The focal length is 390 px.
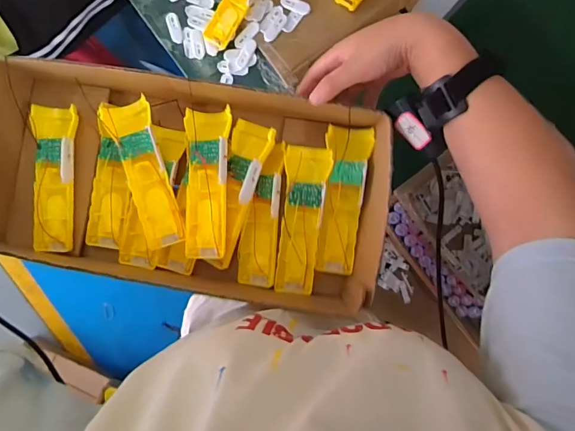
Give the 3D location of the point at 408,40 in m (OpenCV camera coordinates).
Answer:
(0.105, -0.153, 0.350)

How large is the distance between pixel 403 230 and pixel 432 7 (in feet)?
0.95

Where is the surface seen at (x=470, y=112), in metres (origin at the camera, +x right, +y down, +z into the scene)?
(0.150, -0.085, 0.332)

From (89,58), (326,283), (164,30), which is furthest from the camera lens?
(89,58)

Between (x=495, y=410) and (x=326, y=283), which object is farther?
(x=326, y=283)

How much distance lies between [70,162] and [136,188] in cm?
8.2

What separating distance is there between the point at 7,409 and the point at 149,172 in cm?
24.1

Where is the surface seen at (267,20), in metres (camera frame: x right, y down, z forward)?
(-0.033, -0.312, 0.628)

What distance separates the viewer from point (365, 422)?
24.0 cm

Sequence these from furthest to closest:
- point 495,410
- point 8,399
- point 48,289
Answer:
point 48,289 > point 8,399 > point 495,410

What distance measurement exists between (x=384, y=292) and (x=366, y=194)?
0.28 metres

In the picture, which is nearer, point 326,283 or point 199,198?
point 199,198

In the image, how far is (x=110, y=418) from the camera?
0.26 meters

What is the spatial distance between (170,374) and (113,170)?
24.2 centimetres

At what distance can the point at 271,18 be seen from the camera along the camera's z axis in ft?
2.06

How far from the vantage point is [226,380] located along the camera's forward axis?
0.27 meters

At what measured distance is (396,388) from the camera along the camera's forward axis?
0.26 meters

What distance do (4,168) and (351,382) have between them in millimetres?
435

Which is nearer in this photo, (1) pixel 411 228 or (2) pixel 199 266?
(2) pixel 199 266

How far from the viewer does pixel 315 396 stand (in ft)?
0.83

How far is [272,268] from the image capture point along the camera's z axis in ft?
1.43

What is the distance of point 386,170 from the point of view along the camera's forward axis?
394 millimetres

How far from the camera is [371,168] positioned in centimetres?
42.4
